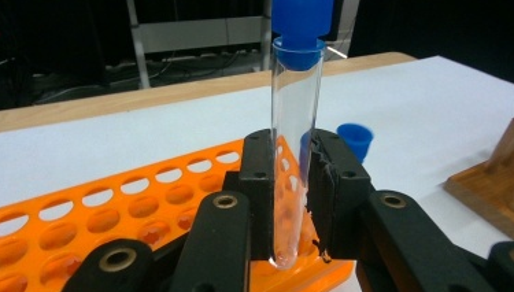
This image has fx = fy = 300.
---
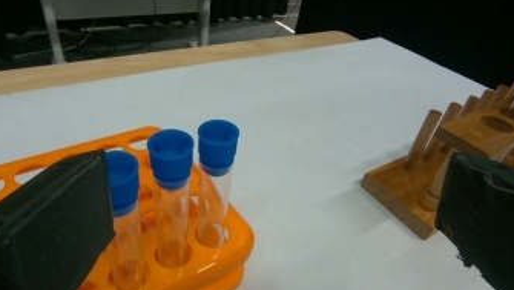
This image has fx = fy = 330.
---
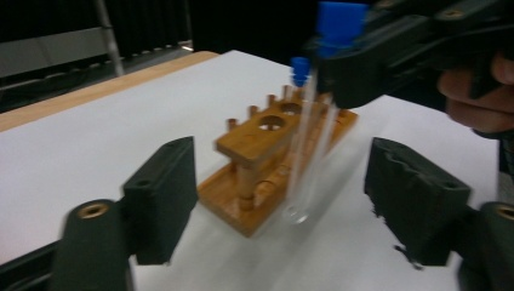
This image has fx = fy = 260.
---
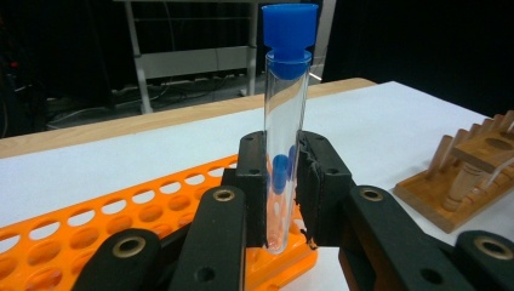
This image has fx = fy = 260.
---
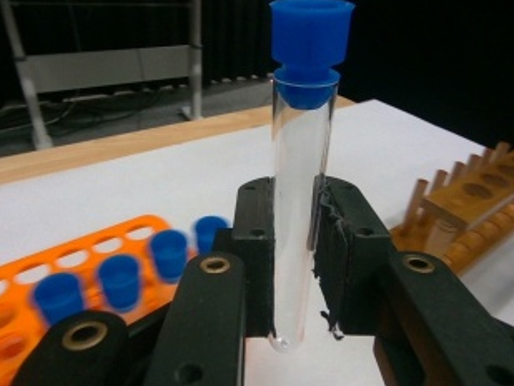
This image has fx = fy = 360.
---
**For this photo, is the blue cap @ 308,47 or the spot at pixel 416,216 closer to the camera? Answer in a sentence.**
It's the blue cap @ 308,47.

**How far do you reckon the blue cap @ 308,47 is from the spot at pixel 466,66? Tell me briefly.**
1.124 meters

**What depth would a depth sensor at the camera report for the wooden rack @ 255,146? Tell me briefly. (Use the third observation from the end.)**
Maybe 0.181 meters.

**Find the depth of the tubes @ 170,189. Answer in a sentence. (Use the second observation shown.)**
It's about 0.125 meters away.

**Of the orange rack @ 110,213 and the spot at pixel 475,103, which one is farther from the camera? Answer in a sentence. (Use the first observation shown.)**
My answer is the spot at pixel 475,103.

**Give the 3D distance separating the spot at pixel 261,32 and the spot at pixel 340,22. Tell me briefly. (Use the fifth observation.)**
About 2.618 meters.

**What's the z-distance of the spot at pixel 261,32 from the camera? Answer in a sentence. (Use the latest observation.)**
The depth is 2.455 meters.

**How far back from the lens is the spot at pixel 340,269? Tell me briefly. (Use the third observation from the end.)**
0.203 meters.

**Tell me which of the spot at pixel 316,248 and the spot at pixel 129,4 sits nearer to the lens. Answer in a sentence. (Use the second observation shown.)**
The spot at pixel 316,248 is closer to the camera.

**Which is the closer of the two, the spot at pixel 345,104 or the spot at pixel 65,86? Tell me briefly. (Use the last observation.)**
The spot at pixel 345,104, by the look of it.

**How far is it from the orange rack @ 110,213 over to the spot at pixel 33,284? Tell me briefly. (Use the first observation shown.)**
~0.048 meters

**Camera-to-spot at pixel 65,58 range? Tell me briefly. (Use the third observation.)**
Looks like 1.462 meters.

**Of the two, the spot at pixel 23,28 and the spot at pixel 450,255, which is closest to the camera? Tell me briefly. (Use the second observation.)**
the spot at pixel 450,255

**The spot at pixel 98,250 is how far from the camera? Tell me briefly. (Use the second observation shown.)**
Around 0.077 meters.

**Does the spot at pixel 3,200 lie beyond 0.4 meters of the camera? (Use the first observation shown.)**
No.

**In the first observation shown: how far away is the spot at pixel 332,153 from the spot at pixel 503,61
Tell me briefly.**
Close to 1.144 meters.

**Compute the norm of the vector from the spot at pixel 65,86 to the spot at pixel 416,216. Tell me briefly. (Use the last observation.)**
Somewhere around 1.664 meters.

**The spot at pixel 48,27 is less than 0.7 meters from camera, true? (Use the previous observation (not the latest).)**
No.

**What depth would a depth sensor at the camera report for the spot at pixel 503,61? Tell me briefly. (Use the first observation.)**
Close to 0.907 meters.

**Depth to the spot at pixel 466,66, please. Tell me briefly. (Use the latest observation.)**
About 0.979 meters.

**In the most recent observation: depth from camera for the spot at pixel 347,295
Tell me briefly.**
Depth: 0.077 meters.

